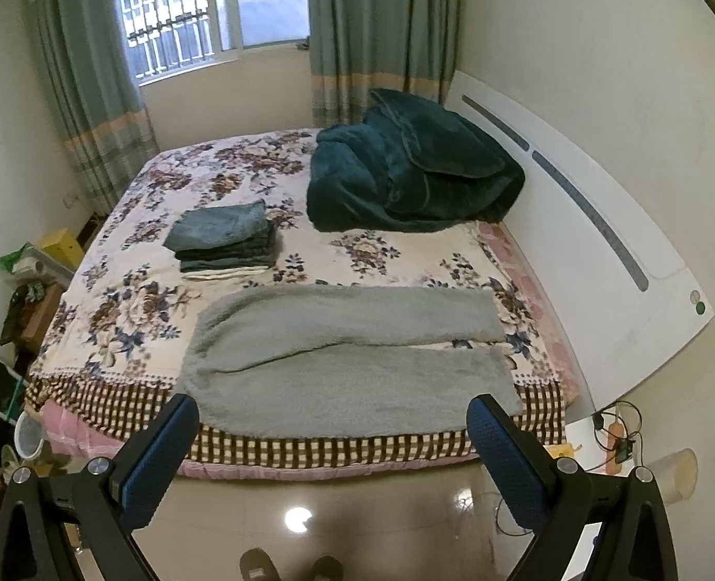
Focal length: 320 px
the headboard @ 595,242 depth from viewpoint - 31.8 in
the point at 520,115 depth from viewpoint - 44.7 in
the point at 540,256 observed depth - 43.5 in
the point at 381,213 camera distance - 46.7 in
